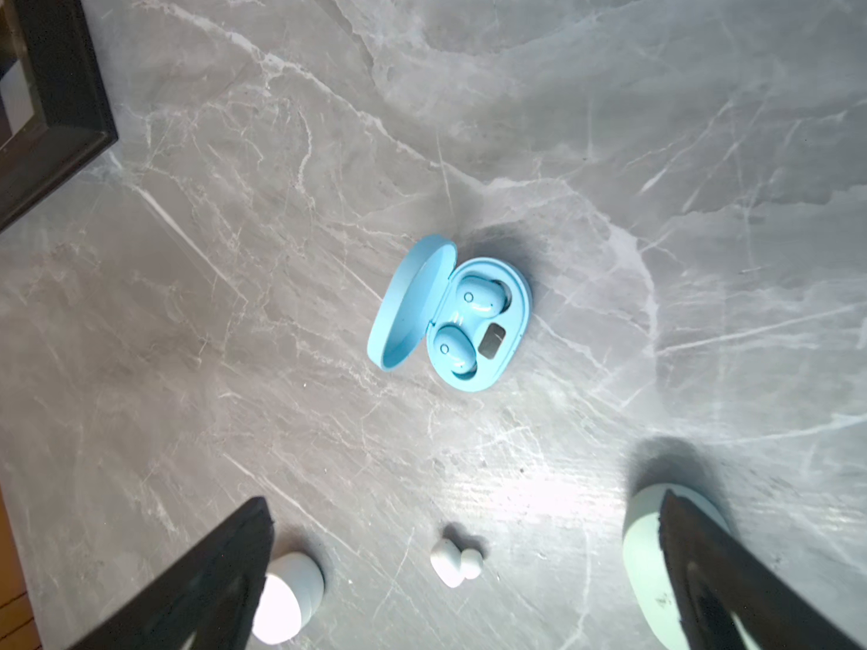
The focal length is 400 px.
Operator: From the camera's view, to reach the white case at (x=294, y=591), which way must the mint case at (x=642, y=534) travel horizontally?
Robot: left
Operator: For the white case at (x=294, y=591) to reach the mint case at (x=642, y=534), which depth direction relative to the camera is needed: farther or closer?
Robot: closer
